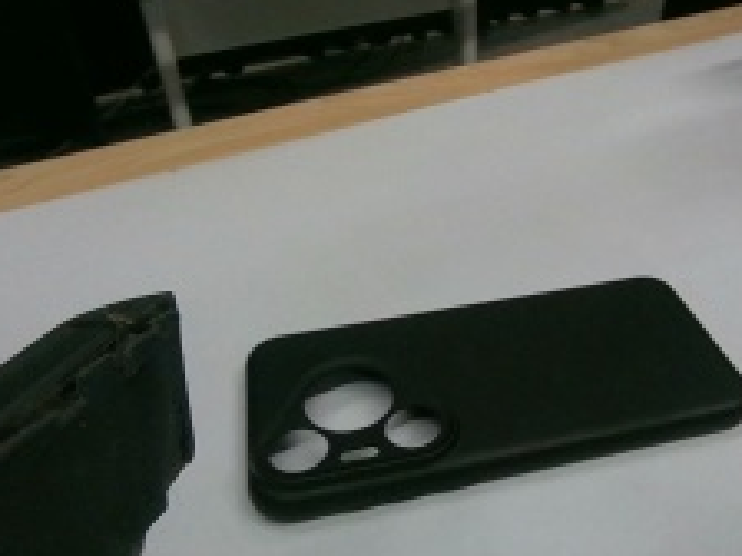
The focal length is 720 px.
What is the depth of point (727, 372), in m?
0.24
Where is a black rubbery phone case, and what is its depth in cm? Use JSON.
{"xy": [578, 372], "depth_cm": 24.6}
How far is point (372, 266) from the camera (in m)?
0.31
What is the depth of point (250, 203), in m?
0.36
